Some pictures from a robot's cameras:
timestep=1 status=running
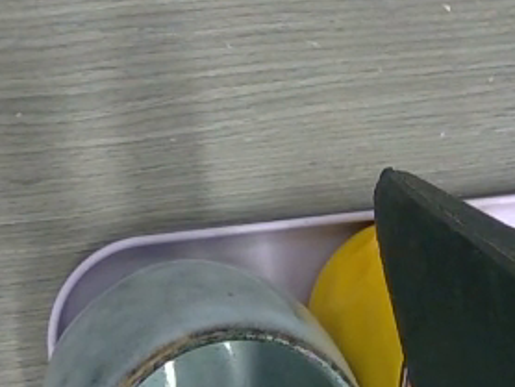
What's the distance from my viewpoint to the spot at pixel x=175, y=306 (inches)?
8.0 inches
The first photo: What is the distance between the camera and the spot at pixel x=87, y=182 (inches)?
10.5 inches
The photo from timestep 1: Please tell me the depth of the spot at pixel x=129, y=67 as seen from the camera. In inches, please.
10.5 inches
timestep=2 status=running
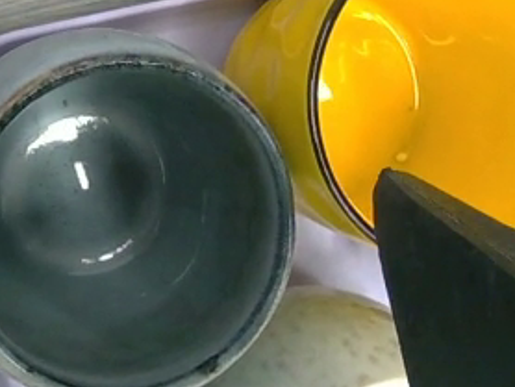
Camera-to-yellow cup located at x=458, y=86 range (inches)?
9.8 inches
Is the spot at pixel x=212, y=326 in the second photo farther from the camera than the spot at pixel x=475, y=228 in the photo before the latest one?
yes
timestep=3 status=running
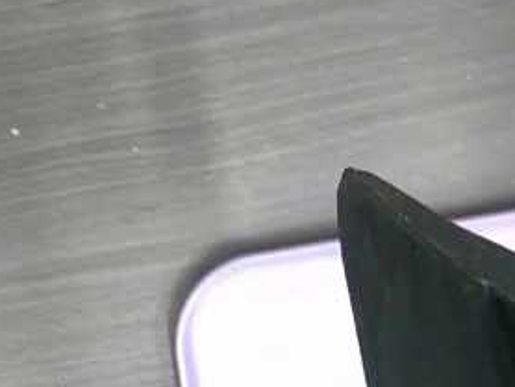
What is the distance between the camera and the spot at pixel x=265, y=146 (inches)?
12.0 inches
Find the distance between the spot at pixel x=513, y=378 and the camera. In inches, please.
3.2 inches
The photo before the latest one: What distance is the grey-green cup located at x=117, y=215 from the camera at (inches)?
9.4 inches
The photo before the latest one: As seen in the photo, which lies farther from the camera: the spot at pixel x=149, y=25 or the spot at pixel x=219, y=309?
the spot at pixel x=149, y=25
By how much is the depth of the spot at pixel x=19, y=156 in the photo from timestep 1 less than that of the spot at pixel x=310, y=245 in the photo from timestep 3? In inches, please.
2.0 inches
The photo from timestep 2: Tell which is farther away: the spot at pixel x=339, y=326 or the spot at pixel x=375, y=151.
the spot at pixel x=375, y=151
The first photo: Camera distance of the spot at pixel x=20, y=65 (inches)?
10.1 inches
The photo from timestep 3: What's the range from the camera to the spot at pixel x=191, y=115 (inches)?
11.7 inches
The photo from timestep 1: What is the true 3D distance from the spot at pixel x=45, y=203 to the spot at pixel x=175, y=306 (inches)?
3.3 inches
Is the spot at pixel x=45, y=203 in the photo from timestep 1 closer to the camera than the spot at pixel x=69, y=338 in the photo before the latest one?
no
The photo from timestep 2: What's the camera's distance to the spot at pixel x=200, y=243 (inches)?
8.8 inches
